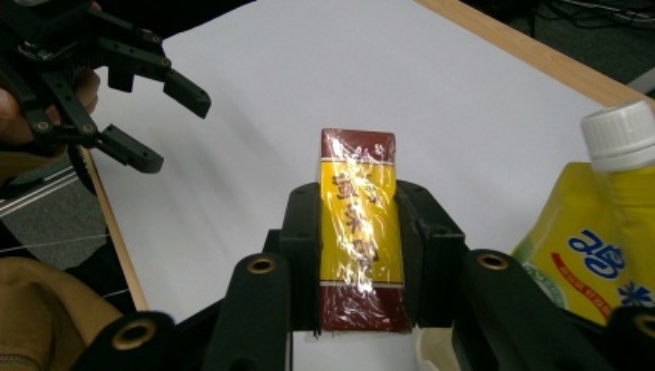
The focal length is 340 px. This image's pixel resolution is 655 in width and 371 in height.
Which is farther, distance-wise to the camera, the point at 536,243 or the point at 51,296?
the point at 51,296

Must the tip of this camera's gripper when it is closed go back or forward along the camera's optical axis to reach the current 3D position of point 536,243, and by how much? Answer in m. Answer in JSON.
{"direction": "forward", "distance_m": 0.075}

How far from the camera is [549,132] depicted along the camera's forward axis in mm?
361

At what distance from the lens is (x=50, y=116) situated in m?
0.22

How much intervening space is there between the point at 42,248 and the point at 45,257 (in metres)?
0.04

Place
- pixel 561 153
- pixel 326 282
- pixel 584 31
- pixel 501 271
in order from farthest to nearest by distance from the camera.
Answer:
pixel 584 31 → pixel 561 153 → pixel 326 282 → pixel 501 271

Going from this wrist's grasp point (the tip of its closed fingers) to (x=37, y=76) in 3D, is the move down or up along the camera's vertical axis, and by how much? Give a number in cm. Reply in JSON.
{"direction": "up", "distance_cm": 7.7}

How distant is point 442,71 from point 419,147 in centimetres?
12.9

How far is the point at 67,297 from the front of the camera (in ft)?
1.01

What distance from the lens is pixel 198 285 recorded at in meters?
0.31

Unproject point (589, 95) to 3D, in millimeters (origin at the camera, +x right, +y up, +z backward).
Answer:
(310, 107, -393)

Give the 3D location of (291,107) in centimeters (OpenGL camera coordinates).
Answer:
(-4.4, 9.7, -41.9)

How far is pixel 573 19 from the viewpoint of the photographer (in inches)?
59.33

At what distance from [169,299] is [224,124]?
0.688ft

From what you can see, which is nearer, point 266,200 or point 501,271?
point 501,271

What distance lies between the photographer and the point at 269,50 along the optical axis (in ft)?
1.59

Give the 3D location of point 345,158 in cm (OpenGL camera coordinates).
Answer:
(0.6, 0.9, -11.7)

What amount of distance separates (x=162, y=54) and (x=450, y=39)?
1.213 feet

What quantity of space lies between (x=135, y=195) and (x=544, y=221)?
1.242 feet

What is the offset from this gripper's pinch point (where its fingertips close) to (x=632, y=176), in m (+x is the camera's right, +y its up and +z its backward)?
(0.100, 0.009, -0.006)

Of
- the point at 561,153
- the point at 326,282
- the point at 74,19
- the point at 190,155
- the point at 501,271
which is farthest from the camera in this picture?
the point at 190,155

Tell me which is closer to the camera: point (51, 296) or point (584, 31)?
point (51, 296)

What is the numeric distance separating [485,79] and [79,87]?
1.390ft

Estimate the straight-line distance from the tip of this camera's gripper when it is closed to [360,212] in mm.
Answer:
9

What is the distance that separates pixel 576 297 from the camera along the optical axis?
16.5 cm

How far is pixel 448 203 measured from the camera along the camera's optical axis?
1.072 feet

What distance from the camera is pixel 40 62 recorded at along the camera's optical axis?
211mm
